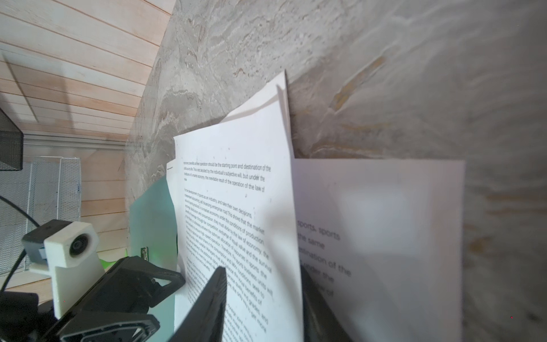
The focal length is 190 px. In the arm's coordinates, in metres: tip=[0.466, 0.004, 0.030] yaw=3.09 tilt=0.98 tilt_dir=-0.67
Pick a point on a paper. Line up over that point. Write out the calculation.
Paper: at (234, 205)
Going straight down, the gripper lands at: (278, 267)
Gap right in the picture ~ -0.044 m
Gap up in the picture ~ 0.026 m
Picture right, in the arm's axes = (cos(yaw), sin(yaw)) = (cos(3.09), sin(3.09)) = (-0.999, 0.052)
Picture up, in the arm's axes = (-sin(yaw), cos(yaw)) = (-0.052, -0.999)
Move = gap right * picture right + gap up * picture up = -0.044 * (-0.999, 0.052) + 0.026 * (-0.052, -0.999) = (0.043, -0.028) m
New position = tip + move = (0.466, 0.004) + (0.043, -0.028) = (0.509, -0.024) m
Length of the move = sqrt(0.043**2 + (-0.028)**2) = 0.051 m
Already lined up (within 0.02 m)? 0.051 >= 0.02, so no
